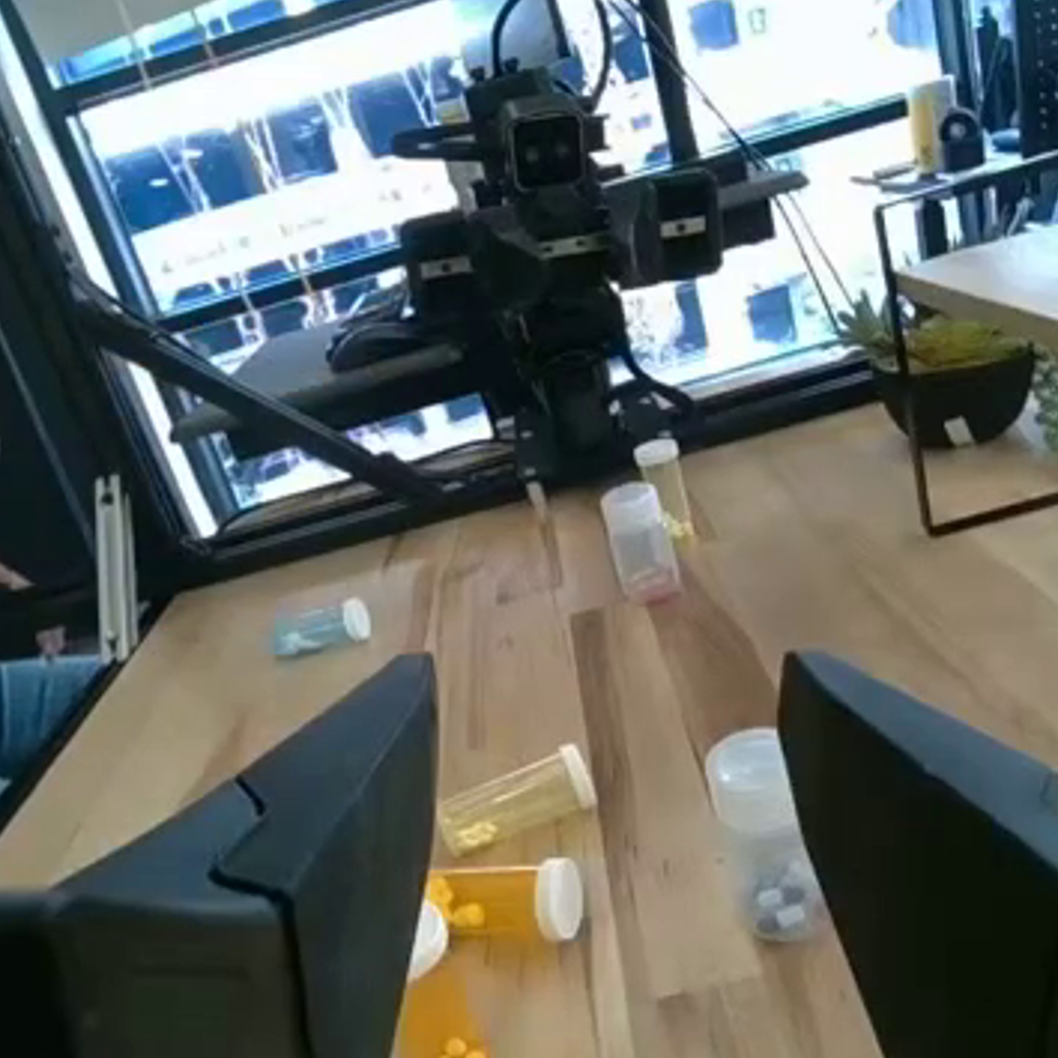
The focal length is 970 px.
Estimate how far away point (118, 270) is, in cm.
324.1
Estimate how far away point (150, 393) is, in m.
0.749
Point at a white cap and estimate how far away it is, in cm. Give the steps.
Pixel: (557, 877)
Edges: (560, 859), (560, 939)
Size in the image = 939 - 859 = 80 px
True size: about 2.6 cm
Depth = focal length * true size / size in the image = 970 * 2.6 / 80 = 31.5 cm
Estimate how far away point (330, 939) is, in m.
0.066
